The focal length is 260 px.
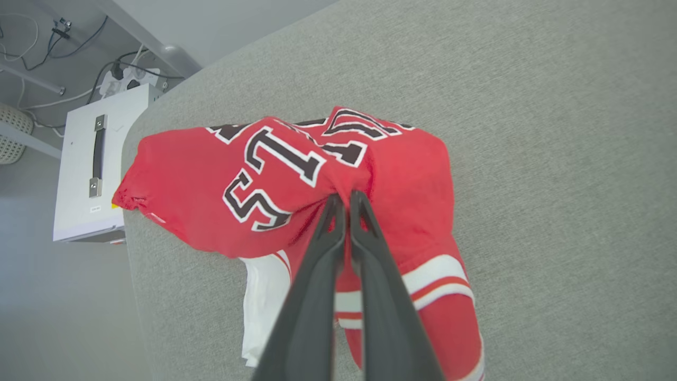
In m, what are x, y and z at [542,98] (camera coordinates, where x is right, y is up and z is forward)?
(0.184, 0.074, 0.226)

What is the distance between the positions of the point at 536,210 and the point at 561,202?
0.072 feet

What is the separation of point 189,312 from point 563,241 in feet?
1.133

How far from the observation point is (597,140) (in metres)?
0.211

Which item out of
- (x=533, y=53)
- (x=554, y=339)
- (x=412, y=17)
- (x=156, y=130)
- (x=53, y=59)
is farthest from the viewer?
(x=53, y=59)

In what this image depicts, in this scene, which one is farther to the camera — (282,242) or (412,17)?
(412,17)

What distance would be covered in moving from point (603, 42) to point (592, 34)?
0.013m

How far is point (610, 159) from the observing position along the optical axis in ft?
0.677

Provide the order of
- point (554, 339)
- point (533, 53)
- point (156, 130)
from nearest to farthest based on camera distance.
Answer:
point (554, 339)
point (533, 53)
point (156, 130)

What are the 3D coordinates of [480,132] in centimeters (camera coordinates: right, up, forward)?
(12.8, 4.4, 23.0)

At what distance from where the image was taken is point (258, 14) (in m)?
0.509

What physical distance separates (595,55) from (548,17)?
0.188 feet

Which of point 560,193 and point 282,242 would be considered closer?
point 282,242

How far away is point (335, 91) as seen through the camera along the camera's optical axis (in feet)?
0.884

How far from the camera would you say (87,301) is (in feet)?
2.375

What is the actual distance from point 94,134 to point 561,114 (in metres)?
0.874

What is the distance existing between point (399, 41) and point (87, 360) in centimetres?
110.1

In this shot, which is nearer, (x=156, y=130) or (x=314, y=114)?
(x=314, y=114)

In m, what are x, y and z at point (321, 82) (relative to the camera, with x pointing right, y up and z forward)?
(-0.017, 0.106, 0.276)

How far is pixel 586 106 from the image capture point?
21.8 centimetres

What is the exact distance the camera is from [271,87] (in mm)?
291

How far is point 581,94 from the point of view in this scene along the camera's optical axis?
22.1 cm

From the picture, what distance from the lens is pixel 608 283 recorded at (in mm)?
193
